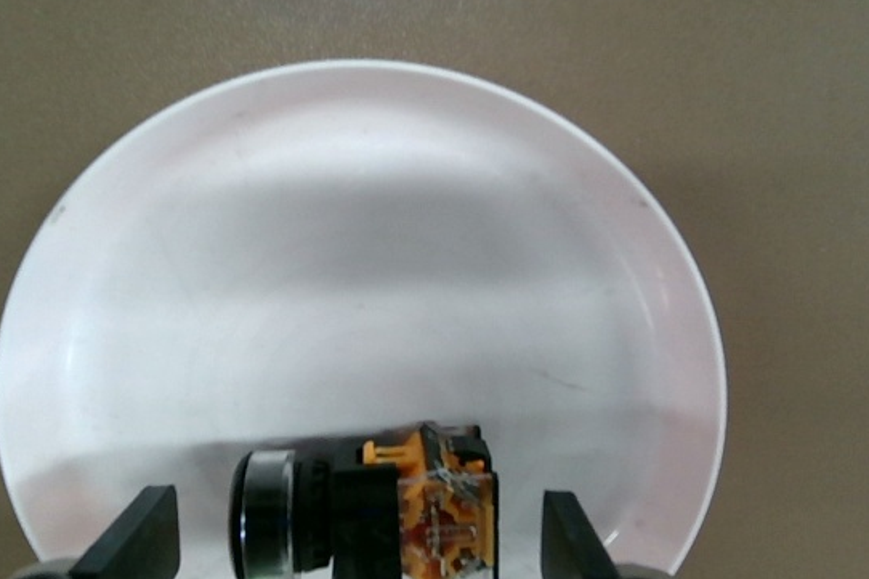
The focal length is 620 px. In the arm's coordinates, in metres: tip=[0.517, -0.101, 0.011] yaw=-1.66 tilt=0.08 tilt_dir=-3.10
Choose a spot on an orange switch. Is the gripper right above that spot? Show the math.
Orange switch: at (371, 522)
Where the gripper would land: (365, 506)
Gap right in the picture ≈ 0.002 m
Gap up in the picture ≈ 0.003 m
Picture right, in the arm's axes = (cos(yaw), sin(yaw)) = (cos(-1.66), sin(-1.66)) = (-0.089, -0.996)
Picture up, in the arm's axes = (-sin(yaw), cos(yaw)) = (0.996, -0.089)
Move = gap right × picture right + gap up × picture up = 0.002 × (-0.089, -0.996) + 0.003 × (0.996, -0.089) = (0.003, -0.002) m
New position = tip + move = (0.517, -0.101) + (0.003, -0.002) = (0.520, -0.103) m
Distance to move = √(0.003² + (-0.002)²) = 0.004 m
Lined up (within 0.02 m)? 0.004 < 0.02, so yes
